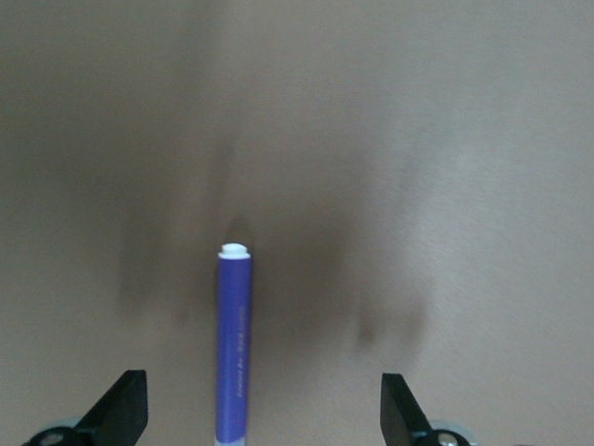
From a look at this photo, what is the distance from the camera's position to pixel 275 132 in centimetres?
19.3

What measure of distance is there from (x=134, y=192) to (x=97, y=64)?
6.8 cm

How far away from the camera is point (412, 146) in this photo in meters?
0.186

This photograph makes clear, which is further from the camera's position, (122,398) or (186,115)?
(186,115)

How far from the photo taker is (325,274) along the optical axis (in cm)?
19.3

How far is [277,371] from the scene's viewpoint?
0.652 ft

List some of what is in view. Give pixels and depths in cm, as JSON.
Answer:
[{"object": "purple pen", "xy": [233, 351], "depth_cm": 19.2}]

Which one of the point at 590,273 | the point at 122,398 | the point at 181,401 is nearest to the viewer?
the point at 122,398

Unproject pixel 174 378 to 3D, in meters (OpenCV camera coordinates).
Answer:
(-0.065, 0.082, 0.206)

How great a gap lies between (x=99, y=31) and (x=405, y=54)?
153 mm

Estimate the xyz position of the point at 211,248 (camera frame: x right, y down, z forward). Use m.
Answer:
(-0.043, 0.013, 0.200)

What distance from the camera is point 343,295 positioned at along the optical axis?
0.633ft

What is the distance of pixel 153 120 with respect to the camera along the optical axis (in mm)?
200

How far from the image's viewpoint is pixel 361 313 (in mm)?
192

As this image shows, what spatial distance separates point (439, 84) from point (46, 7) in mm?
202

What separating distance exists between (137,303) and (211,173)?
0.079 m

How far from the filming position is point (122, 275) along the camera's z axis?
206 millimetres

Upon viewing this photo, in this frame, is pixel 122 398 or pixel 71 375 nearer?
pixel 122 398
